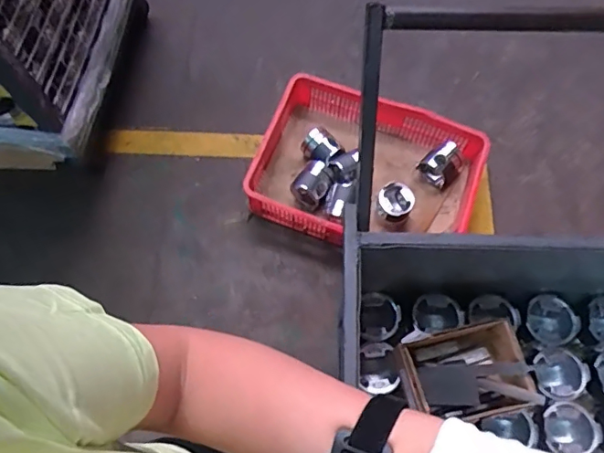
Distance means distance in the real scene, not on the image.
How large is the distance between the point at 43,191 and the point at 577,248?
55.37 inches

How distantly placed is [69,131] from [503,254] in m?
1.062

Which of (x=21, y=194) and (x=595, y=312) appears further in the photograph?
(x=21, y=194)

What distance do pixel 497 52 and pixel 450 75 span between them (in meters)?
0.157

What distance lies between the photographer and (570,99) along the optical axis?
174.2cm

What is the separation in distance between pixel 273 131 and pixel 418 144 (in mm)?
448

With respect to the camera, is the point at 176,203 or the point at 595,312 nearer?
the point at 595,312

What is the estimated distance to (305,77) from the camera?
1.563 metres

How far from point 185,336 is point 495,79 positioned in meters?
1.670

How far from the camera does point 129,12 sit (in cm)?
167.1

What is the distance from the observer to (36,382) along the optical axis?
8.64 inches

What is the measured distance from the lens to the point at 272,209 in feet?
4.796

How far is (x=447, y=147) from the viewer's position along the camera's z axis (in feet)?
5.004

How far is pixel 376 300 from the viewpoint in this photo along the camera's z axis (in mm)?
1018

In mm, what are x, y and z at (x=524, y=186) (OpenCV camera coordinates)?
(675, -120, 1562)

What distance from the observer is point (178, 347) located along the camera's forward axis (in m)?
0.353

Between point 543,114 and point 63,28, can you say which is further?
point 543,114

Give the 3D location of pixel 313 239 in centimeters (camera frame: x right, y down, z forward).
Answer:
(3.4, 3.8, 149.0)

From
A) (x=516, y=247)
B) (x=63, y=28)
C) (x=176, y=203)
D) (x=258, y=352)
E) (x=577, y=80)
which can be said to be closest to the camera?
(x=258, y=352)

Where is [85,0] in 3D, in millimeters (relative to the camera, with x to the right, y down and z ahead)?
(-593, -619, 1411)

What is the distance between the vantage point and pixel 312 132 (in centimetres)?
151.5

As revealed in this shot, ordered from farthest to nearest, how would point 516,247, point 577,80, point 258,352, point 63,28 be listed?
point 577,80 → point 63,28 → point 516,247 → point 258,352

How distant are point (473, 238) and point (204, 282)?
77.2cm
